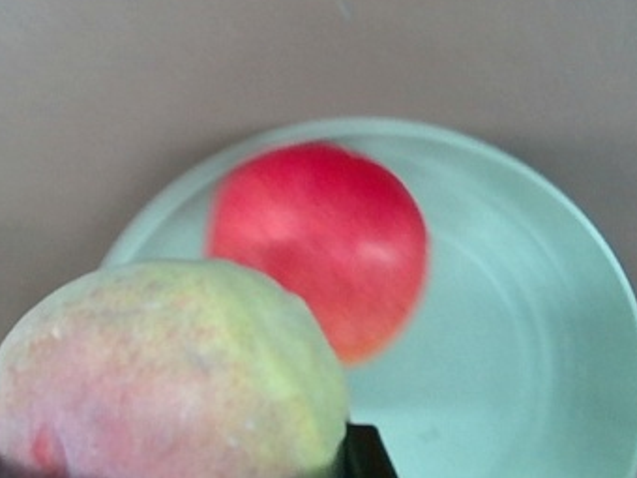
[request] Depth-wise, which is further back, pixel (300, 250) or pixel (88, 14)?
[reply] pixel (88, 14)
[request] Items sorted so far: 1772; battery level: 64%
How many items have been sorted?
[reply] 1772 items
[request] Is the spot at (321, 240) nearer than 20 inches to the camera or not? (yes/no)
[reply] yes
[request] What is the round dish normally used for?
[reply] Holding or serving food
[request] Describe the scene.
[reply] A pale green and pink fruit, possibly a mango or peach, is close to the camera at the lower left, with a bit of a dark gripper beside it. Behind it, a shiny red fruit-like object rests in a light green round dish. The dish sits on a plain greyish-brown surface.
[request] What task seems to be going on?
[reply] The gripper seems to be moving a piece of fruit to or from a plate.
